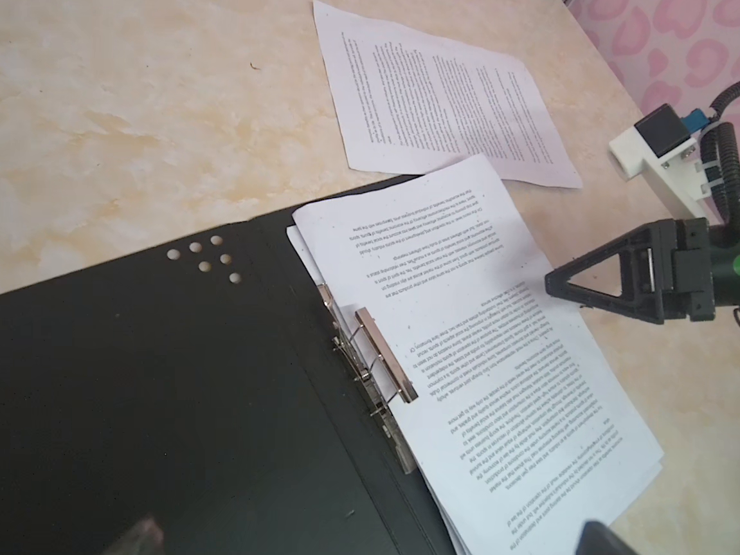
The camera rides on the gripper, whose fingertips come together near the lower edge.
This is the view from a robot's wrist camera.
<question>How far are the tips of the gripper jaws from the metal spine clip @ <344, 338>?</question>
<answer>Around 0.212 m to the metal spine clip @ <344, 338>.</answer>
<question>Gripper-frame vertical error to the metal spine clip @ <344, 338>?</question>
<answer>The TCP, moving up or down in the tool frame to center on the metal spine clip @ <344, 338>, needs to go 0.072 m down.</answer>
